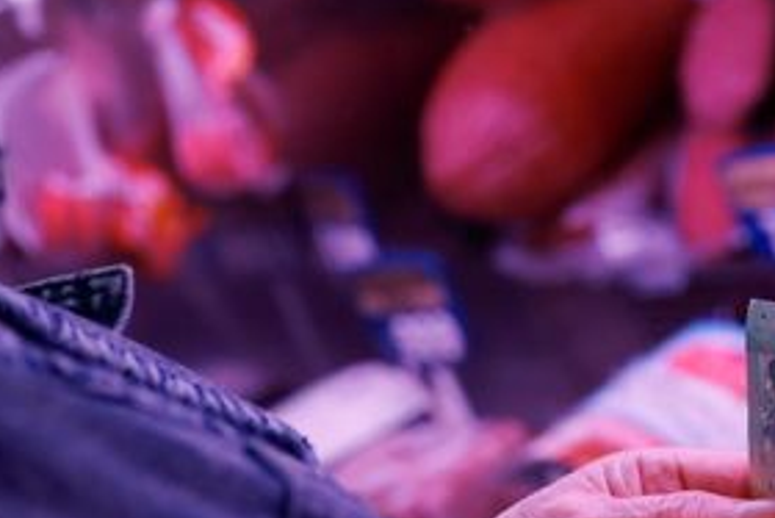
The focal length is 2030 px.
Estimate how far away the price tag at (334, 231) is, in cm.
277.1
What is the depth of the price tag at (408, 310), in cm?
244.9
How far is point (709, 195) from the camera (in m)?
2.516
